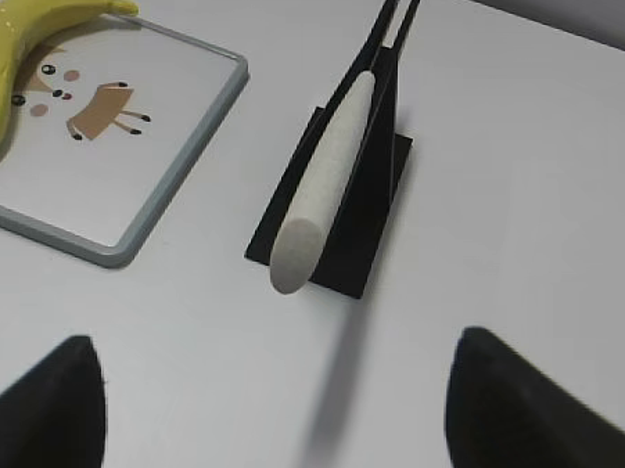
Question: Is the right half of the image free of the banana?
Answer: yes

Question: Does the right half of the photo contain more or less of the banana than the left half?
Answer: less

